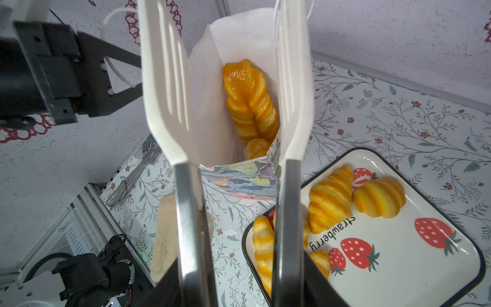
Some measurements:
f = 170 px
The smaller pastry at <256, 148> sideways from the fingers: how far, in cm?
right 3.3
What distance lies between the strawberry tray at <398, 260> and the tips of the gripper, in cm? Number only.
38.5
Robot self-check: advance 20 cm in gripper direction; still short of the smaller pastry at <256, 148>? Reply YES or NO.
YES
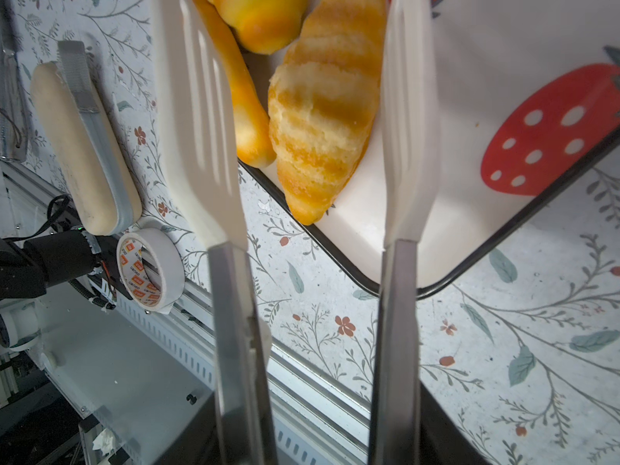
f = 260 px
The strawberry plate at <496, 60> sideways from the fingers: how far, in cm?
right 9.4
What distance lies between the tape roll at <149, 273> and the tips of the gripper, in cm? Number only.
33.7
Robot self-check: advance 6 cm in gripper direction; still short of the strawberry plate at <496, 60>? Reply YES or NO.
YES
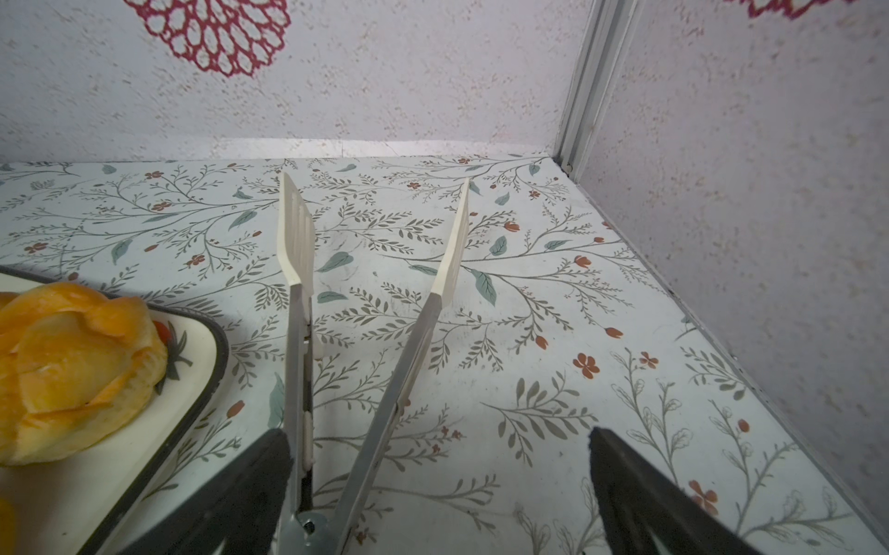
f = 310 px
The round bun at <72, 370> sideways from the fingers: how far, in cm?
left 16.7
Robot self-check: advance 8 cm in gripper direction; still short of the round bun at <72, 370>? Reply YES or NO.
NO
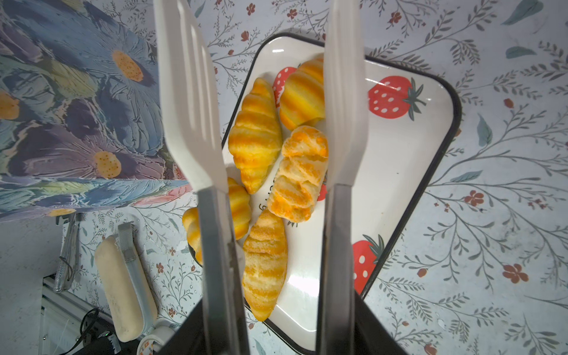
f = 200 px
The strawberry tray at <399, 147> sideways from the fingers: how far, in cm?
right 14.2
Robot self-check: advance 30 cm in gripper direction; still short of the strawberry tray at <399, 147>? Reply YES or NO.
NO
